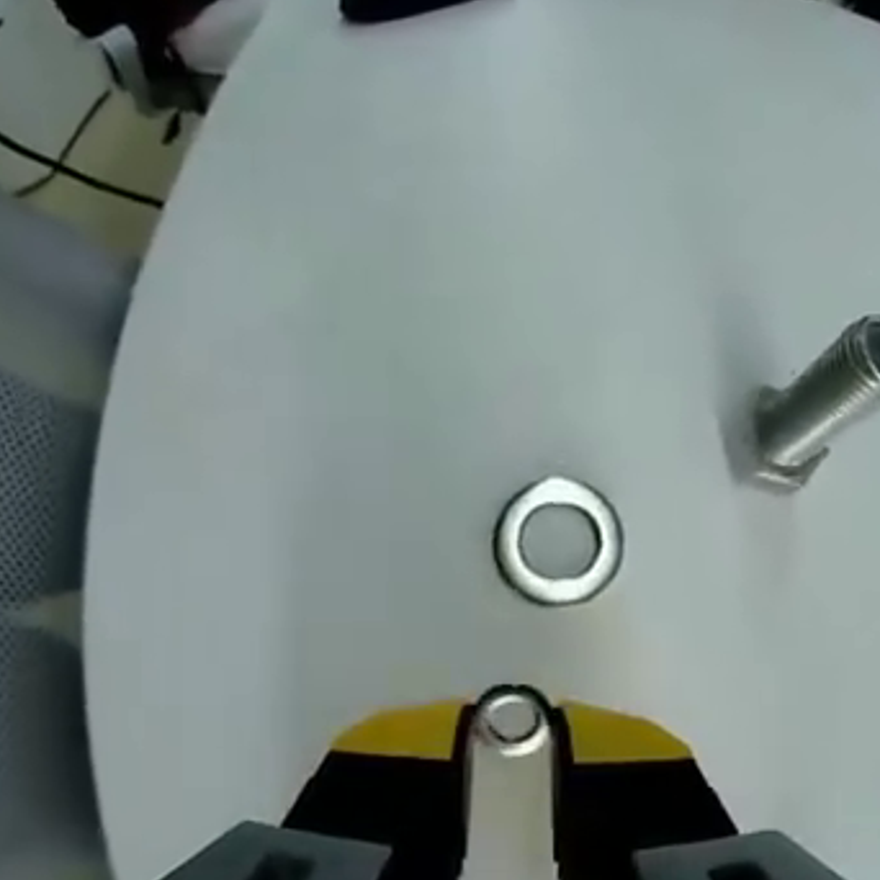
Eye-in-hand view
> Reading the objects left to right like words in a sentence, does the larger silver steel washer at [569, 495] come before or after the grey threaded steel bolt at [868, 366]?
Before
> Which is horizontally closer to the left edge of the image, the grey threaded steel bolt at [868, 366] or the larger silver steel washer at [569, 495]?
The larger silver steel washer
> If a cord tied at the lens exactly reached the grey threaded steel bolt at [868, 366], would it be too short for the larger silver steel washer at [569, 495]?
Yes
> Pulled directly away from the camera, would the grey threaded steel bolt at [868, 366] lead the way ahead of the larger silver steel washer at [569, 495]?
No
